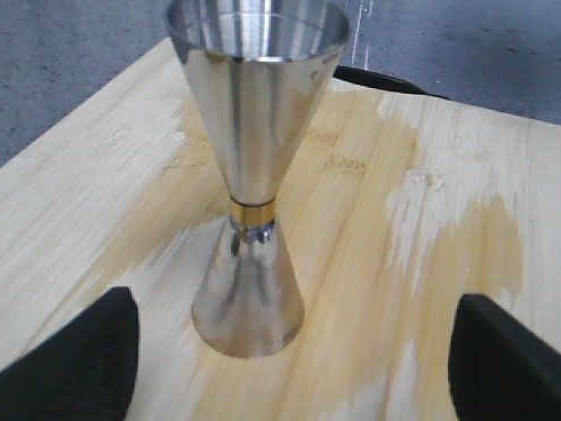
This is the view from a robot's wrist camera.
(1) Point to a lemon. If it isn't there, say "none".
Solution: none
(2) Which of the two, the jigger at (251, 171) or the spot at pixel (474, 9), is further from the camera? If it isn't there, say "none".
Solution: The spot at pixel (474, 9).
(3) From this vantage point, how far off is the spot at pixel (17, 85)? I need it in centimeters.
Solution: 35.0 centimetres.
